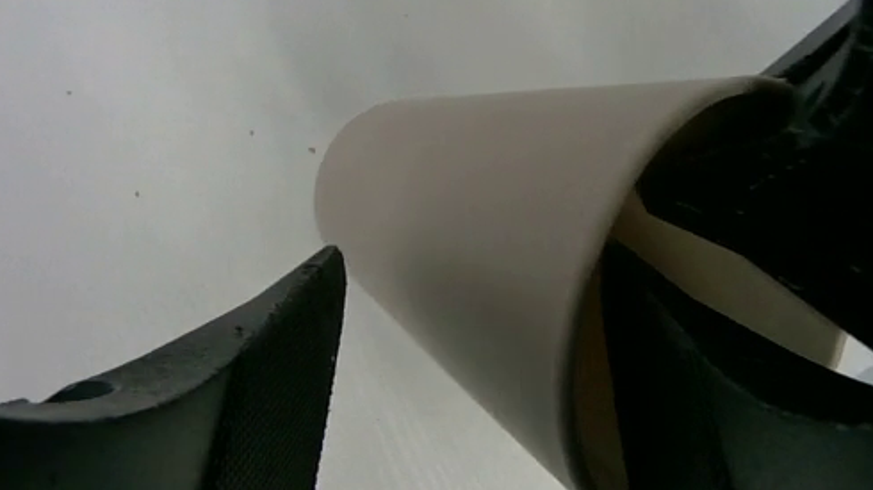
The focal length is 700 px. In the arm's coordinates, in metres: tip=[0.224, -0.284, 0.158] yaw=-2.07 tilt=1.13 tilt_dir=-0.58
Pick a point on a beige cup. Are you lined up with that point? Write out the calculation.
Beige cup: pixel (471, 212)
Going straight down, the gripper lands at: (467, 259)
Error right in the image ≈ -0.002 m
Error up in the image ≈ 0.007 m
Image right, in the arm's axes = (cos(yaw), sin(yaw)) = (cos(-2.07), sin(-2.07)) = (-0.479, -0.878)
Image up, in the arm's axes = (-sin(yaw), cos(yaw)) = (0.878, -0.479)
Move = error right · image right + error up · image up = -0.002 · (-0.479, -0.878) + 0.007 · (0.878, -0.479) = (0.007, -0.002) m
Target = tip + move = (0.224, -0.284) + (0.007, -0.002) = (0.231, -0.286) m
Distance to move = √(0.007² + (-0.002)²) = 0.007 m
Lined up (within 0.02 m)? 0.007 < 0.02, so yes
